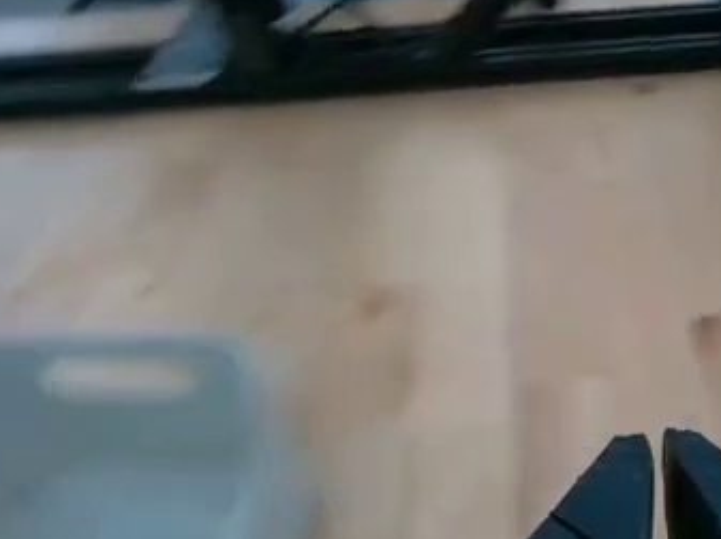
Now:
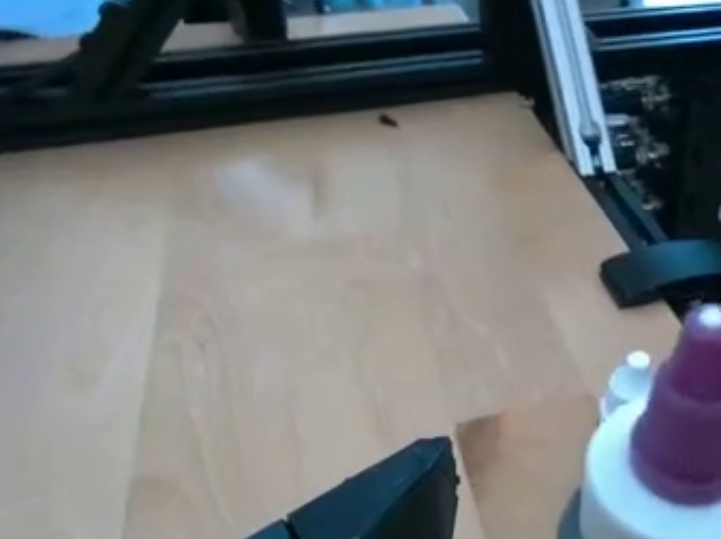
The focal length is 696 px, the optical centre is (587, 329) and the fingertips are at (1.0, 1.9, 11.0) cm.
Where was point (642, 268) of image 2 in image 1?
out of view
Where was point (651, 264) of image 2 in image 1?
out of view
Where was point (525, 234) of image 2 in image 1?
out of view
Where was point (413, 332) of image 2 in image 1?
[663, 255]
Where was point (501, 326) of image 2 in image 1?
out of view
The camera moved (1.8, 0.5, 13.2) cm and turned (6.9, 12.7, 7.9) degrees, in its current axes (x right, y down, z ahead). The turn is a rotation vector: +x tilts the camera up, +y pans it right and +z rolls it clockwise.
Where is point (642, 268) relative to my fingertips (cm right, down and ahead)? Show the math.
Match in image 1: out of view, so can't triangulate
Estimated depth ≈ 27.2 cm
Right of the camera = (x − centre x) × depth / focal length = (642 − 587) × 27.2 / 696 = 2.1 cm
Down from the camera = (y − centre y) × depth / focal length = (268 − 329) × 27.2 / 696 = -2.4 cm
From the fingertips = (right, down, depth) − fingertips = (2.1, -2.4, 27.2) − (1.0, 1.9, 11.0) = (1.1, -4.3, 16.2) cm
Between the fingers? no
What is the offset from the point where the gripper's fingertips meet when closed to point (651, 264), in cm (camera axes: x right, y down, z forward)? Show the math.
Match in image 1: out of view, so can't triangulate
Estimated depth ≈ 27.4 cm
Right of the camera = (x − centre x) × depth / focal length = (651 − 587) × 27.4 / 696 = 2.5 cm
Down from the camera = (y − centre y) × depth / focal length = (264 − 329) × 27.4 / 696 = -2.6 cm
From the fingertips = (right, down, depth) − fingertips = (2.5, -2.6, 27.4) − (1.0, 1.9, 11.0) = (1.5, -4.5, 16.4) cm
Between the fingers? no
